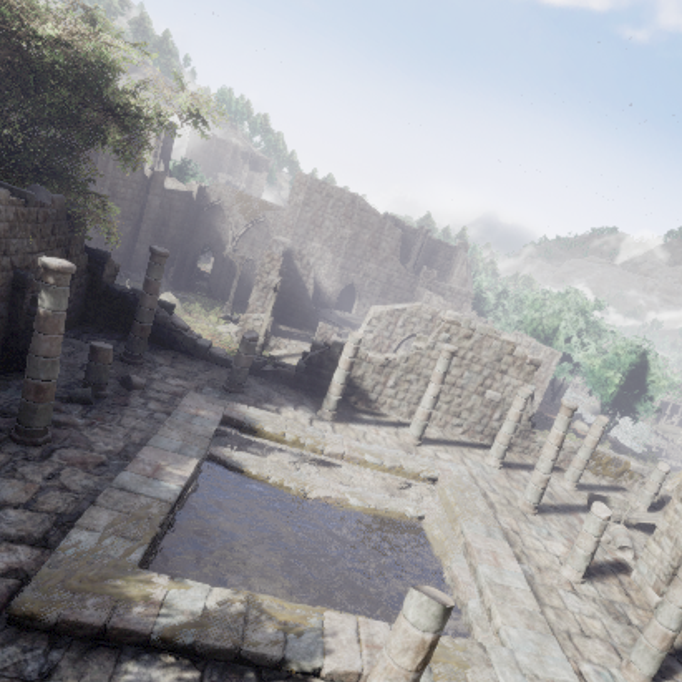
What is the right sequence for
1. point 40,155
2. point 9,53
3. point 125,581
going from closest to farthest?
point 125,581
point 9,53
point 40,155

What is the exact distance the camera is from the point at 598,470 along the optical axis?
23315 millimetres

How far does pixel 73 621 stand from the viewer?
7688 millimetres

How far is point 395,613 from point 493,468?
34.8ft

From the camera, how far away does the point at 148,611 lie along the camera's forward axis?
8.19 m

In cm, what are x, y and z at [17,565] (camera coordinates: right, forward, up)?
(-502, 878, -357)

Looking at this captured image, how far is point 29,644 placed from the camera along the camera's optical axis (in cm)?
751

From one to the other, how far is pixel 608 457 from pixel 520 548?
1167 cm

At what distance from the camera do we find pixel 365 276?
2090 inches

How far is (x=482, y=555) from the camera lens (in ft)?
41.3

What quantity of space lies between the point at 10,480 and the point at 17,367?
19.5ft

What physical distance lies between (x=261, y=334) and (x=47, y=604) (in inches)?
957

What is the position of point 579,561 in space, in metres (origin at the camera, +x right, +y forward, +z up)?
(6.48, 13.22, -5.98)

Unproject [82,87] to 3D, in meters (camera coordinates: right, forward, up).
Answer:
(-6.54, 15.32, 6.47)

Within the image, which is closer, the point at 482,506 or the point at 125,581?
the point at 125,581

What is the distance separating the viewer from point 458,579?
12298 mm

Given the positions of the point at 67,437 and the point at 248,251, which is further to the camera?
the point at 248,251

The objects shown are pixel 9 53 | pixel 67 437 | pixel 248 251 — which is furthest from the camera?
pixel 248 251

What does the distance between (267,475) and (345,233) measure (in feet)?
130

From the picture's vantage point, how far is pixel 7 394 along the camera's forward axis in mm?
14292

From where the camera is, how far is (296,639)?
8.29m

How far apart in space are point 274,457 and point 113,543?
6947 mm

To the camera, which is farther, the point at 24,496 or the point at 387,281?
the point at 387,281
